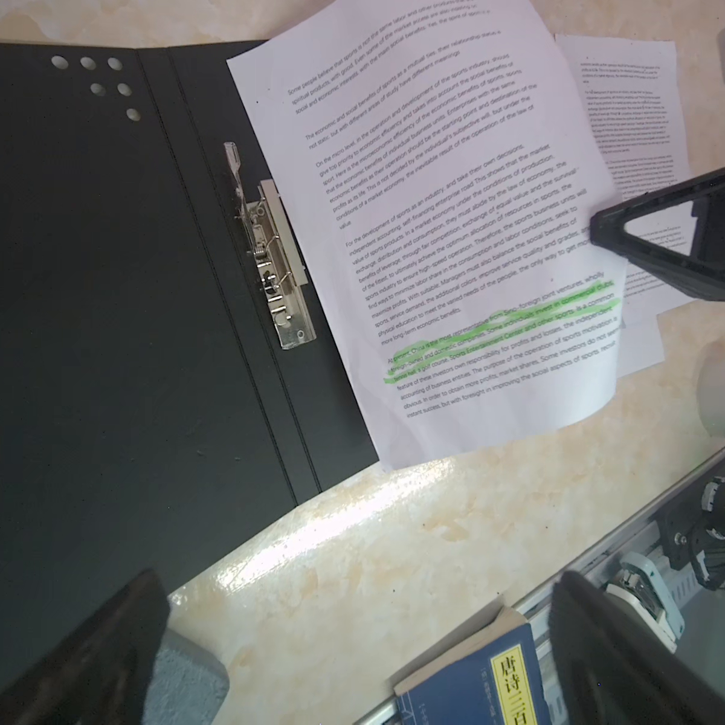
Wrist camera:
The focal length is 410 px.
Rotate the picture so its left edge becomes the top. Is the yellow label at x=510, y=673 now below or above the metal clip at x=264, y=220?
below

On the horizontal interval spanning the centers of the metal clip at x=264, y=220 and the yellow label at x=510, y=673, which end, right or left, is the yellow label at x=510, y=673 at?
right

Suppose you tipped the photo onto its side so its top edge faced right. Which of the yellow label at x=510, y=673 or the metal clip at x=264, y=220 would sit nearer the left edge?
the yellow label

